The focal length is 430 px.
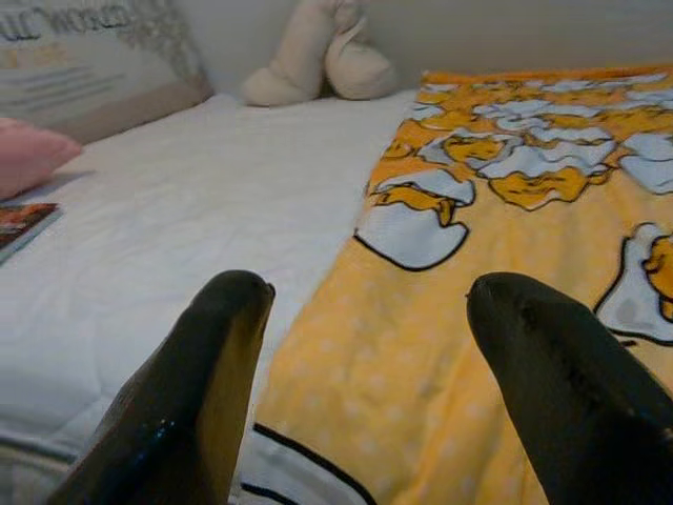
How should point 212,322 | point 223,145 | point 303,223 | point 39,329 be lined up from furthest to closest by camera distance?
1. point 223,145
2. point 303,223
3. point 39,329
4. point 212,322

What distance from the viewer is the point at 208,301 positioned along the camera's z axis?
83mm

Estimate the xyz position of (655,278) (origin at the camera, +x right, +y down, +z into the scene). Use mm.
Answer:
(260, 23, 348)

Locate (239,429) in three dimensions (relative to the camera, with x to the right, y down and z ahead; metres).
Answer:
(-0.019, 0.035, 0.082)

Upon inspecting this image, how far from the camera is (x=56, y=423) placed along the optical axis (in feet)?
1.227

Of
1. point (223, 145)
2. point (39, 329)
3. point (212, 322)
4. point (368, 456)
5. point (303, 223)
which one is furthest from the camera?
point (223, 145)

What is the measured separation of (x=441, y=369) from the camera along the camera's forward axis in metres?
0.309

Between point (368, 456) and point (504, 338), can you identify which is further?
point (368, 456)

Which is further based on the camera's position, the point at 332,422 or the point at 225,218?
the point at 225,218

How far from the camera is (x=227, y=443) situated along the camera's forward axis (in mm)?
73

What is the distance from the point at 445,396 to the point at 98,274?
1.376 feet

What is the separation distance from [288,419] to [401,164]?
45.8cm

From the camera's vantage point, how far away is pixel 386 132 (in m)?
0.894

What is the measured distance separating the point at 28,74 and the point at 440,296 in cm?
106.2

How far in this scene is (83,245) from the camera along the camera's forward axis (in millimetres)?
570

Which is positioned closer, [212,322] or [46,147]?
[212,322]

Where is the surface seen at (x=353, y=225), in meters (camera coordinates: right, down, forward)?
(0.021, -0.030, 0.537)

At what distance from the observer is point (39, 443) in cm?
37.6

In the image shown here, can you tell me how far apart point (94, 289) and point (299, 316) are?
253 millimetres

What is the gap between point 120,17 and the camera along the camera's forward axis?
1202 millimetres

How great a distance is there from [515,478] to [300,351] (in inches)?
6.90

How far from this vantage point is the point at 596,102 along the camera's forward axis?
89.3 centimetres

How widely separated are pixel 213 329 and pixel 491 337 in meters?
0.061
